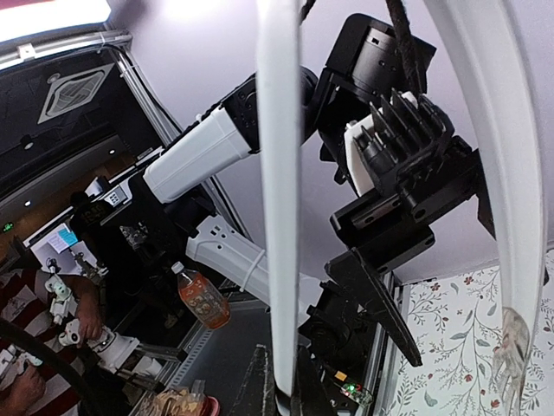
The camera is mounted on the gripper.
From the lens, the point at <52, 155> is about 371.0 cm away.
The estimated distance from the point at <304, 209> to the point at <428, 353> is 36.3 cm.
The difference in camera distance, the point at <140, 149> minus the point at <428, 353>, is 35.1 cm.
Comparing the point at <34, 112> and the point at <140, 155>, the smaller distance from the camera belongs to the point at <140, 155>.
